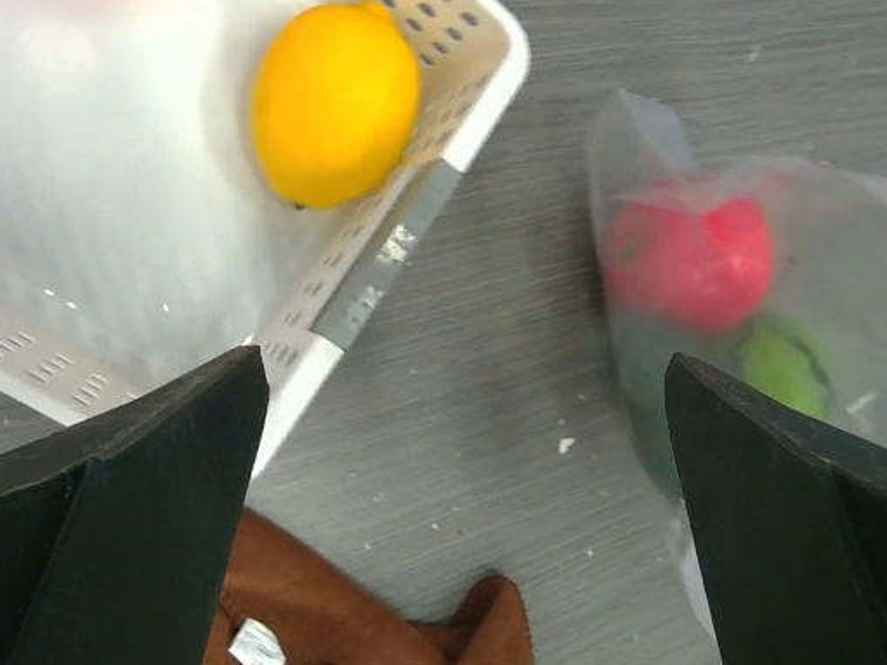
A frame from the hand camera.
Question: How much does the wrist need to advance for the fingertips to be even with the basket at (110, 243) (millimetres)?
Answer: 108 millimetres

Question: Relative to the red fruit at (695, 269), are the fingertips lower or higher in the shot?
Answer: lower

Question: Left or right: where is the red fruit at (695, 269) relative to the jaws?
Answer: right

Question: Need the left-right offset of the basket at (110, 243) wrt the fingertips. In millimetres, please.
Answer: left: 149 millimetres

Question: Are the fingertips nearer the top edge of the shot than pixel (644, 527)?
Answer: yes

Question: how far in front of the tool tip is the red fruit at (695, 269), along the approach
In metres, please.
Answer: 0.119 metres

